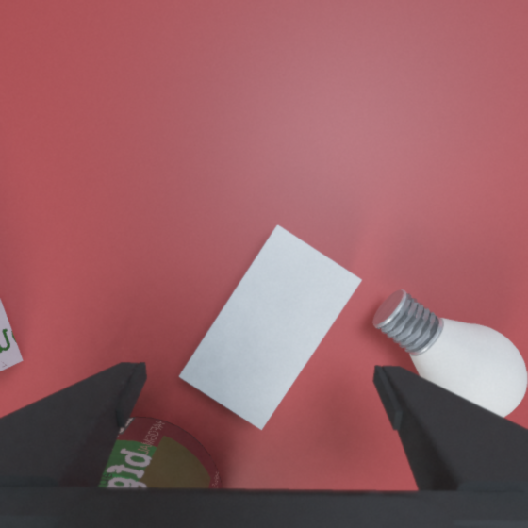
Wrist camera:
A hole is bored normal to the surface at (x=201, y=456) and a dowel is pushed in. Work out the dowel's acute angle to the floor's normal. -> 90 deg
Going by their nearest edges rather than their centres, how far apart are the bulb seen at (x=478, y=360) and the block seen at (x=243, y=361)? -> 13mm
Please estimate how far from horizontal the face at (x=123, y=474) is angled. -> 90 deg
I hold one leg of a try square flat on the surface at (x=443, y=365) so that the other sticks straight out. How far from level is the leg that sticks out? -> 56 deg
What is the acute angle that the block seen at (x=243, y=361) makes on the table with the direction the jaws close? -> 58 deg
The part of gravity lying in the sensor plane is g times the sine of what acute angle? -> 3 deg
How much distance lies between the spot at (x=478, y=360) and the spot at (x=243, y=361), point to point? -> 76mm
